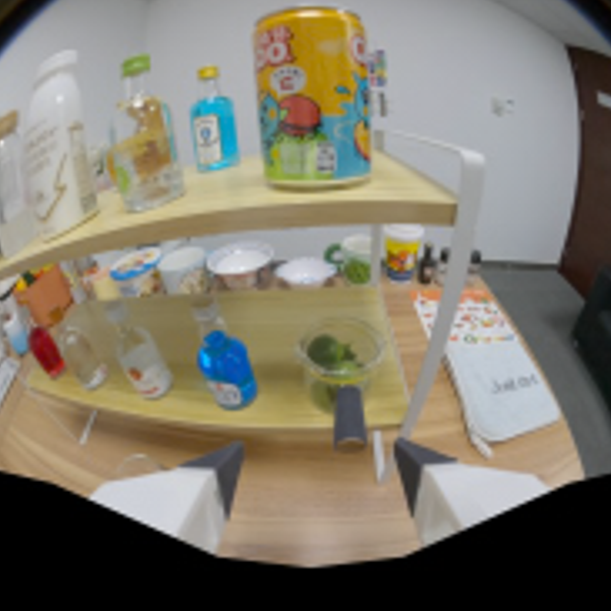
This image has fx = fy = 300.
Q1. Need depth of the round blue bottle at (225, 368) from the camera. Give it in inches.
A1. 8.0 inches

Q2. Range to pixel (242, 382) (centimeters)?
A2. 21.5 centimeters

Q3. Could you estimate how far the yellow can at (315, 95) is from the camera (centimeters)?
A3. 9.5 centimeters

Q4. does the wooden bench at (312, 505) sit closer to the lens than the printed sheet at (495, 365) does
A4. Yep

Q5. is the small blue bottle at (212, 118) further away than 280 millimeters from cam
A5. Nope

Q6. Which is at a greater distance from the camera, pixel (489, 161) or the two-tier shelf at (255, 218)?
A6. Pixel (489, 161)

